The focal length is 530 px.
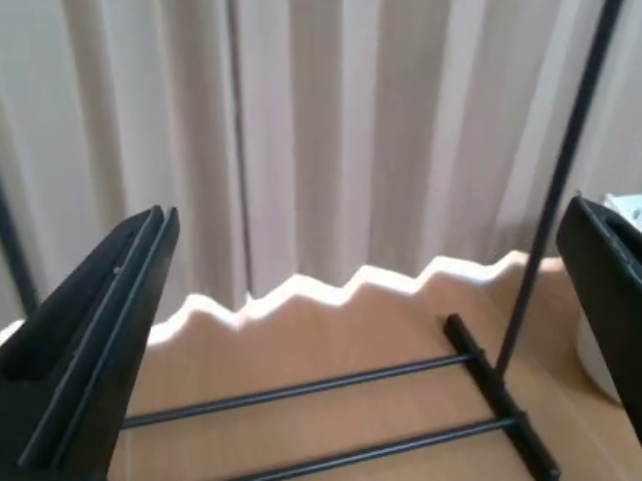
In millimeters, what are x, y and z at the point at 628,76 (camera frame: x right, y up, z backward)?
(679, 363, -1167)

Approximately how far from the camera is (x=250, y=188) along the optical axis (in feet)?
3.450

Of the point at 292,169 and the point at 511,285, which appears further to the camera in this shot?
the point at 511,285

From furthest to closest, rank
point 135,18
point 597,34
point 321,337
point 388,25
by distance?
point 321,337 > point 388,25 > point 135,18 > point 597,34

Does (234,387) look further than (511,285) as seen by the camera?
No

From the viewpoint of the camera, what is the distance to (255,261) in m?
1.161

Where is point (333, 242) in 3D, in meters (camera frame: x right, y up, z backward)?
(0.027, -0.002, -1.202)

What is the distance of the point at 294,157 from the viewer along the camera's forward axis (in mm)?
1095

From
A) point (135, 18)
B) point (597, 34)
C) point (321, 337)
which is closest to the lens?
point (597, 34)

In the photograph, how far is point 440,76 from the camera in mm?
1051

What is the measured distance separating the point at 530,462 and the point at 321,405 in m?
0.390

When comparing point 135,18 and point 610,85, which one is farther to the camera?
point 610,85

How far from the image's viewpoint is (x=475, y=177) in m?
1.254

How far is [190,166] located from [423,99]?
0.484 m

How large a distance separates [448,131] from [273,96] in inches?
15.83

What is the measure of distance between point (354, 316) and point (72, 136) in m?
0.694

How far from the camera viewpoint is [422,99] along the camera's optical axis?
108.1cm

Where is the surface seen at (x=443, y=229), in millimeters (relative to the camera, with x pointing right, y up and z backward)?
(307, 30, -1343)

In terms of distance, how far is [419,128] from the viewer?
44.00 inches

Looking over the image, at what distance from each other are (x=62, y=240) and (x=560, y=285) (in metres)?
1.157

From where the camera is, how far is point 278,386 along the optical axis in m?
1.070

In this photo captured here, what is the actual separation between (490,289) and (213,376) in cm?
70.5

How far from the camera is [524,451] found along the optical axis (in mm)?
951
